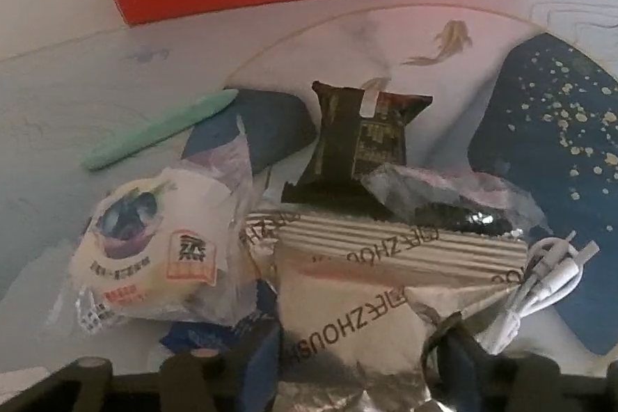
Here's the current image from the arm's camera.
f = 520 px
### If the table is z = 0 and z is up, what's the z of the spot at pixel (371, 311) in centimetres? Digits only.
5.9

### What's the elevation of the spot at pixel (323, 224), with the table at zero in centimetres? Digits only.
5.6

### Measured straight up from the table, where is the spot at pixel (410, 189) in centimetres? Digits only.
5.3

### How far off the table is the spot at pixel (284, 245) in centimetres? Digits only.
5.7

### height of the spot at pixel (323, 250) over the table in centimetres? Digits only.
5.7

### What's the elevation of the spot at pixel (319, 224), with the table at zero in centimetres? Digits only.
5.6

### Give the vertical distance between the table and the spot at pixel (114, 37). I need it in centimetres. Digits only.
0.0

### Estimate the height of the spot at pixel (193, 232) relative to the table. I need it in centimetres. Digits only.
5.5

